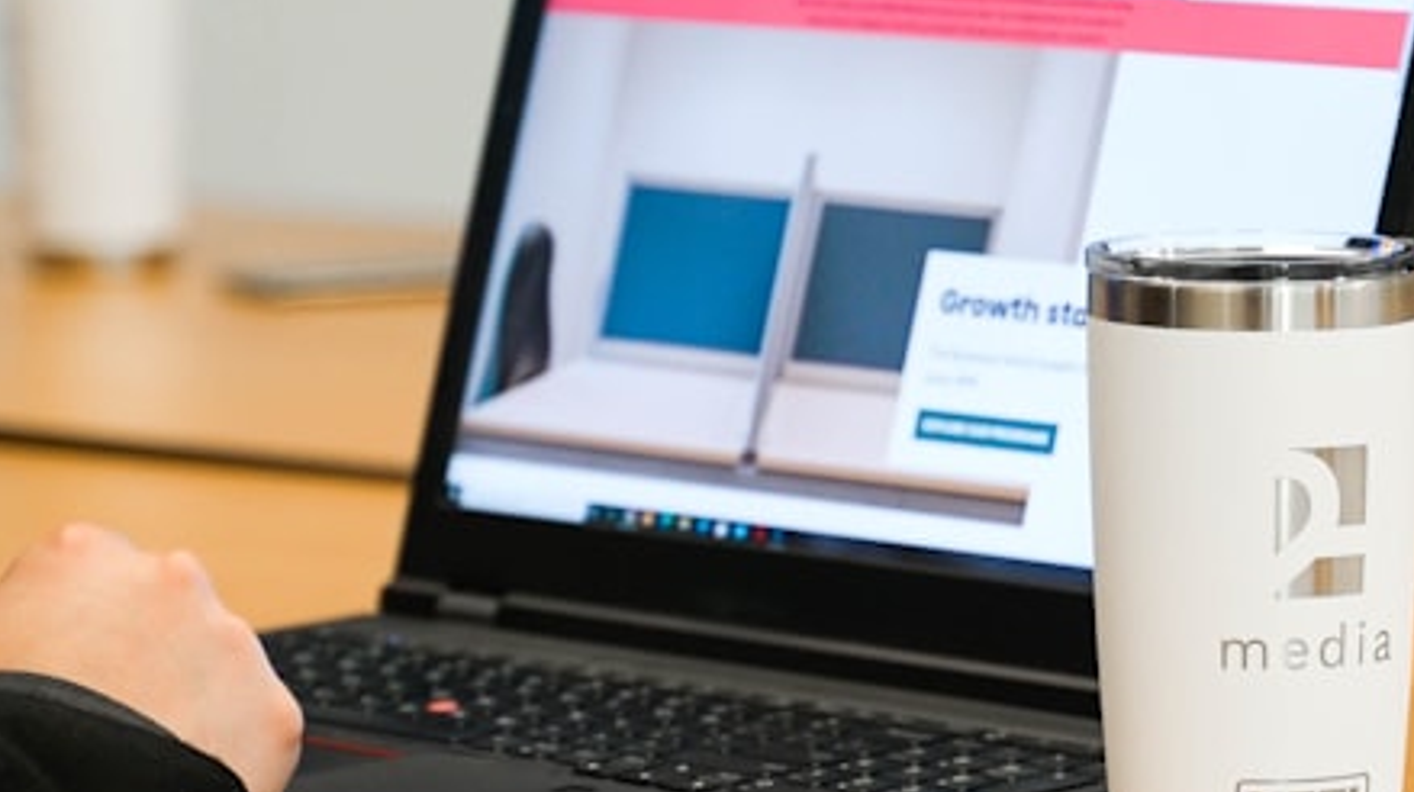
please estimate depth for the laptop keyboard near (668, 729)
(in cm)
172.1
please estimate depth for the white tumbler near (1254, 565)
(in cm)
157.9
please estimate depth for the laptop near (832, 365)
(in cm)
179.4
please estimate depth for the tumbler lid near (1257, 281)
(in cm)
157.1
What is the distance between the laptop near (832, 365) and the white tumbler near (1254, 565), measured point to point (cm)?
24.5
